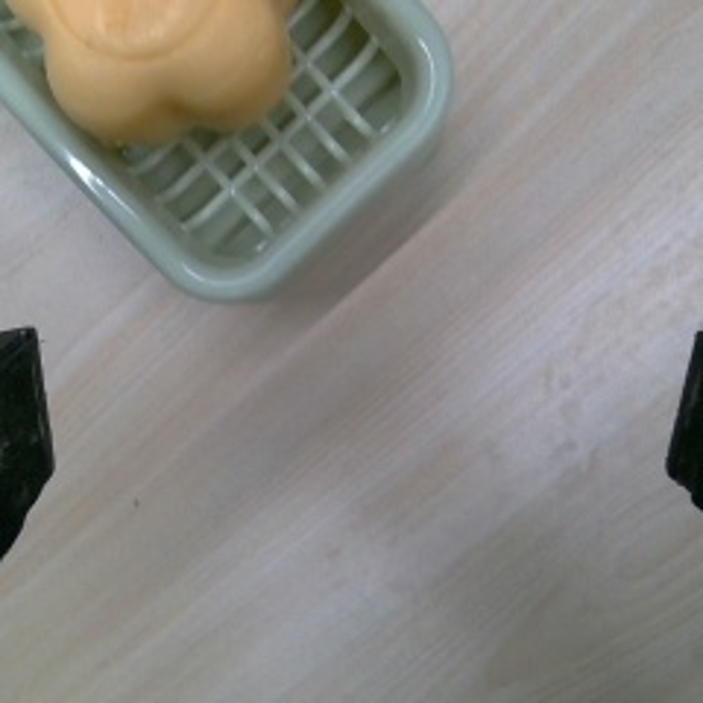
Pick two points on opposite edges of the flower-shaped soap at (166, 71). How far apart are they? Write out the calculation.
Actual size ~ 5.0 cm
Opposite edges: (48, 71), (288, 71)
Apparent size = 288 - 48 = 240 px
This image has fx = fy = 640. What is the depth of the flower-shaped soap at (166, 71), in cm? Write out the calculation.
Distance from the camera = focal length * actual size / apparent size = 640 * 5.0 / 240 = 13.3 cm
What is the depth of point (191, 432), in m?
0.19
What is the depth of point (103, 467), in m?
0.20
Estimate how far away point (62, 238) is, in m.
0.19
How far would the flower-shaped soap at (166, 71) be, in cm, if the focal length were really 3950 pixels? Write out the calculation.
Distance from the camera = focal length * actual size / apparent size = 3950 * 5.0 / 240 = 82.3 cm
